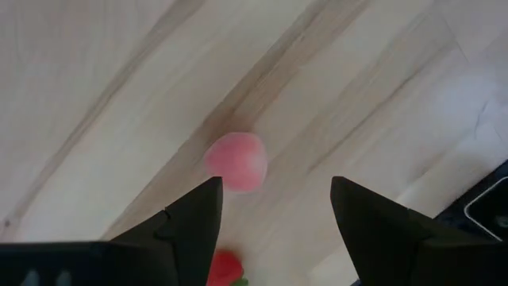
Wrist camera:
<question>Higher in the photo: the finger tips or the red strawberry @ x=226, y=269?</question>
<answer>The finger tips</answer>
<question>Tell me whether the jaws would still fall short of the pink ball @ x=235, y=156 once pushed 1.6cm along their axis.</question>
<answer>Yes</answer>
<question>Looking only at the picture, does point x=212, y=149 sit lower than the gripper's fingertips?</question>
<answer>No</answer>
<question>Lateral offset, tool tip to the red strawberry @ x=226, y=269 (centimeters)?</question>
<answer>3.0 to the left</answer>
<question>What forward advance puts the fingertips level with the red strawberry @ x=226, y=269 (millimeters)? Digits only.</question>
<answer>39</answer>
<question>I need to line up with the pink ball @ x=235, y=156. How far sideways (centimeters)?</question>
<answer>2.1 to the left</answer>
